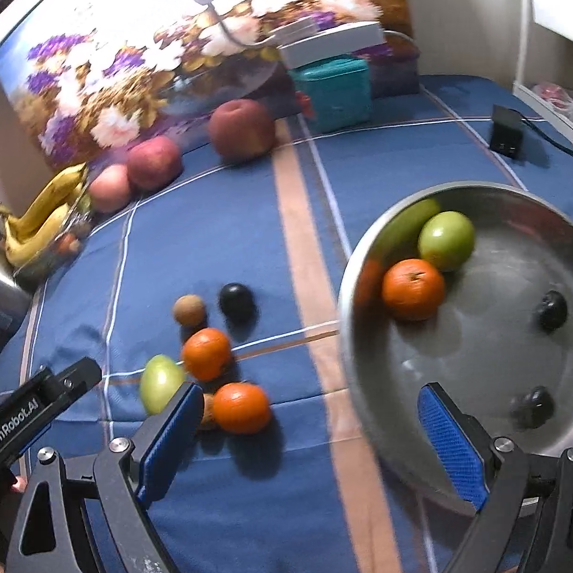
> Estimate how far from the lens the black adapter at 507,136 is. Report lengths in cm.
around 21.0 cm
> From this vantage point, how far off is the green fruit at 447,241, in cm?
around 16.6 cm
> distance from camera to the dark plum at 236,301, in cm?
around 19.6 cm
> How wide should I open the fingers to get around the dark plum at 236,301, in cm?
around 2.7 cm
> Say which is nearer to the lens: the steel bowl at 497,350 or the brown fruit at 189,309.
the steel bowl
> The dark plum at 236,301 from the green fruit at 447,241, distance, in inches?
around 5.8 in
